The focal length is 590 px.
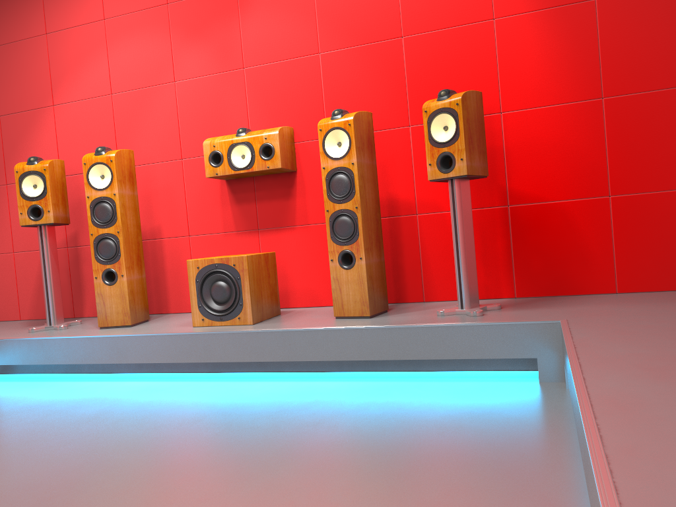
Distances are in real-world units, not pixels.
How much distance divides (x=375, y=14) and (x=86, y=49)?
204 centimetres

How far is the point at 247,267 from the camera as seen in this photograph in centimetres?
300

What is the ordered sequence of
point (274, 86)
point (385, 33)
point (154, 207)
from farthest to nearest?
point (154, 207), point (274, 86), point (385, 33)

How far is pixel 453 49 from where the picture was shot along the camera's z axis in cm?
320

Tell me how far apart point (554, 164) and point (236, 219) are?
1898 millimetres

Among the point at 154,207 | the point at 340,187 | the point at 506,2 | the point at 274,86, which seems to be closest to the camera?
the point at 340,187

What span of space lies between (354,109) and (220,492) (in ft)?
7.81

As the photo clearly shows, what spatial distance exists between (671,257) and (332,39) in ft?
7.13

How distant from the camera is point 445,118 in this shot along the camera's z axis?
270 centimetres

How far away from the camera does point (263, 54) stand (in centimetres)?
357

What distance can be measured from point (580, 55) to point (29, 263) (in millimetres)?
3861

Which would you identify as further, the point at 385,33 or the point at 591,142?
the point at 385,33

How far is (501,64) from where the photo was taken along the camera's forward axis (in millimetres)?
3127

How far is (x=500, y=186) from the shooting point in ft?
10.4

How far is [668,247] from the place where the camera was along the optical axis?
2.92 meters

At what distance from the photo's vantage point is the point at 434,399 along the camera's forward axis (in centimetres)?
229

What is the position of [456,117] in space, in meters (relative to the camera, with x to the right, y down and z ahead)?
(0.54, -0.62, 2.66)

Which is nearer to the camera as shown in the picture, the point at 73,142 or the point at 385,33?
the point at 385,33

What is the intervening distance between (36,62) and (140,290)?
6.37ft

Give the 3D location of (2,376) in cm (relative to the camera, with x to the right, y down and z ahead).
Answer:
(-202, 74, 352)

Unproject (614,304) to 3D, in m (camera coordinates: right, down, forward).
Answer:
(1.25, 0.23, 2.66)

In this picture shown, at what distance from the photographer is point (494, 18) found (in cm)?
313
